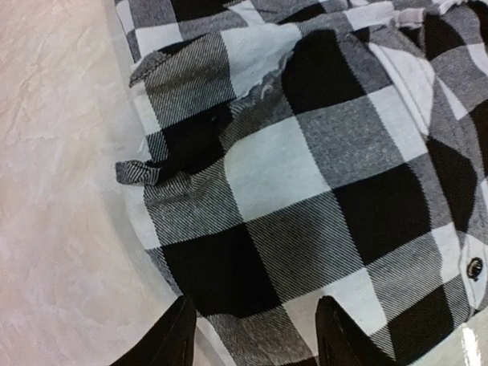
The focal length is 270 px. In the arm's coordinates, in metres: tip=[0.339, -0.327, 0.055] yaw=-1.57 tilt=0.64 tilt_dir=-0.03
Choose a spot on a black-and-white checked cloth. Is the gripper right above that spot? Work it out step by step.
Black-and-white checked cloth: pixel (327, 120)
Spot straight below the gripper: (254, 295)
Error right in the picture ≈ 0.033 m
Error up in the picture ≈ 0.080 m
Picture right, in the arm's axes = (cos(yaw), sin(yaw)) = (cos(-1.57), sin(-1.57)) = (0.001, -1.000)
Picture up, in the arm's axes = (-sin(yaw), cos(yaw)) = (1.000, 0.001)
Move = error right × picture right + error up × picture up = 0.033 × (0.001, -1.000) + 0.080 × (1.000, 0.001) = (0.080, -0.033) m
Goal = tip + move = (0.339, -0.327) + (0.080, -0.033) = (0.419, -0.360) m
Length of the move = √(0.080² + (-0.033)²) = 0.087 m
Lined up (within 0.02 m)? 0.087 ≥ 0.02, so no
